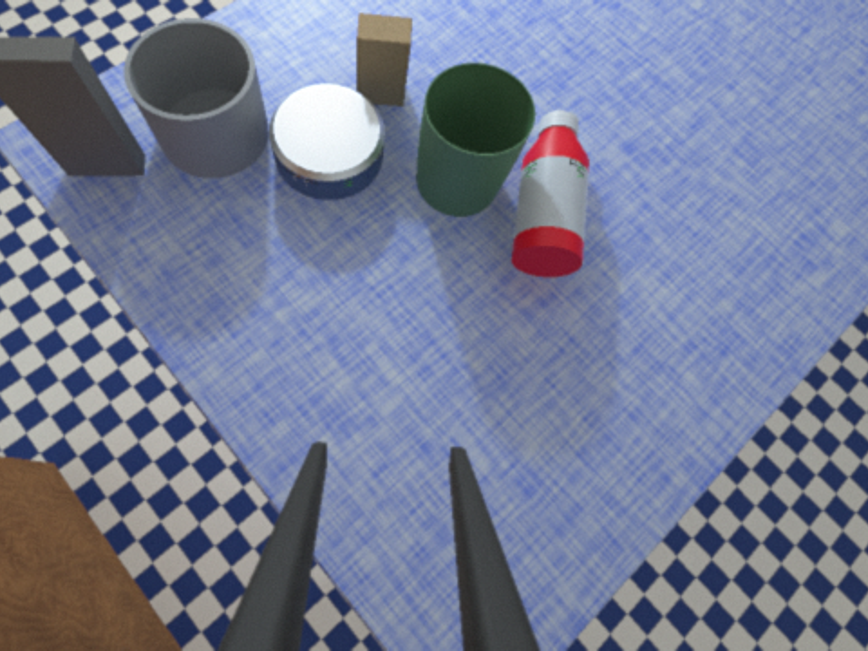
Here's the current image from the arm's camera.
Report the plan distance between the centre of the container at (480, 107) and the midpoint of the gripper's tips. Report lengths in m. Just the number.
0.239
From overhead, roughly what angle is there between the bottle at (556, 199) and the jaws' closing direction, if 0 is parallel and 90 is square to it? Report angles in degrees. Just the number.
82
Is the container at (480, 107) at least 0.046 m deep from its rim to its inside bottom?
Yes
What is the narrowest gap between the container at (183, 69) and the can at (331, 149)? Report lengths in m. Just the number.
0.007
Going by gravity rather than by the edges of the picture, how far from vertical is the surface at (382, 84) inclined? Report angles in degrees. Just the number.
0
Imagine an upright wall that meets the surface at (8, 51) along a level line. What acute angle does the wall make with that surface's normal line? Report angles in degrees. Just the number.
2
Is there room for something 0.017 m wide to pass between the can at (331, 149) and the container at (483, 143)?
Yes
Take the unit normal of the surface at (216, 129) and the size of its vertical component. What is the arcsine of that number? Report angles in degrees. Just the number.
0
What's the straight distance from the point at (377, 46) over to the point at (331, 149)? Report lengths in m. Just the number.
0.081
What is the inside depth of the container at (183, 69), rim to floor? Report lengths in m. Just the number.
0.063
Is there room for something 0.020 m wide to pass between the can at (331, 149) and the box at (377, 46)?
No
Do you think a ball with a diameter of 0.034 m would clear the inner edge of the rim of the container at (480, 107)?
Yes
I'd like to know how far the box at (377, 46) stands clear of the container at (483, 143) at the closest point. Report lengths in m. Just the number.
0.044
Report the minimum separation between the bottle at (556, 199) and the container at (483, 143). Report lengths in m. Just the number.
0.010
